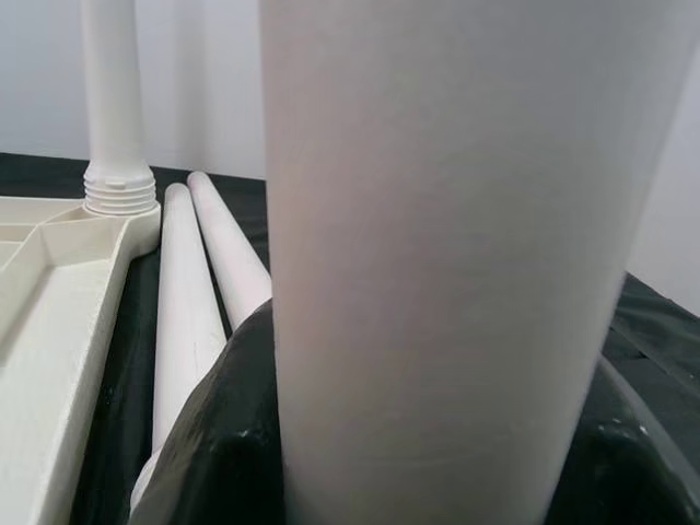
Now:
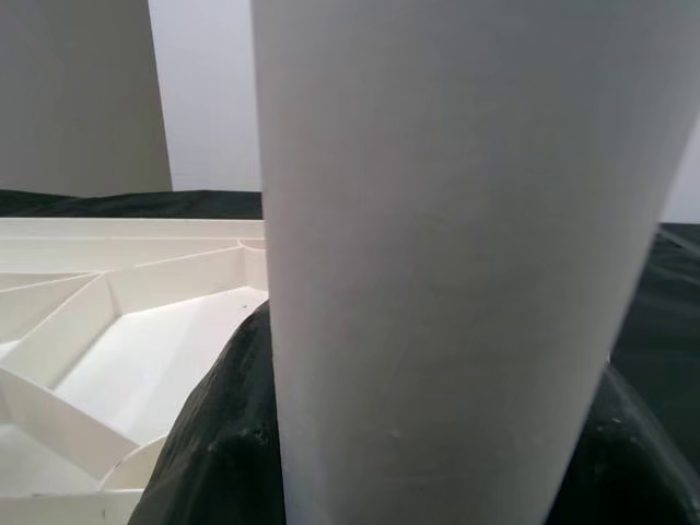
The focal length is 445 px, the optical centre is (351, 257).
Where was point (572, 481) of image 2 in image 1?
on the gripper
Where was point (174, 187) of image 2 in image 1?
out of view
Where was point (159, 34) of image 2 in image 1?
out of view
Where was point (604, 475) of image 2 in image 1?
on the gripper
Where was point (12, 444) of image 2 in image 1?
out of view
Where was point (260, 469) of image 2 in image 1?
on the gripper
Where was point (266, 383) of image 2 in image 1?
on the gripper
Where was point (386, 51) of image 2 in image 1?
out of view
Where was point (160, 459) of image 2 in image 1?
on the gripper
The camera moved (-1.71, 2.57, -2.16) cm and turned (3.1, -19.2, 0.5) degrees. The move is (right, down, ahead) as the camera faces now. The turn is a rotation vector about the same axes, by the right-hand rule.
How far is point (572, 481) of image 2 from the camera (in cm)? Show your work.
Match in image 1: it moves with the camera, so can't triangulate
Estimated depth ≈ 6.2 cm
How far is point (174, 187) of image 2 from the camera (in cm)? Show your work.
Match in image 1: out of view, so can't triangulate
Estimated depth ≈ 63.2 cm
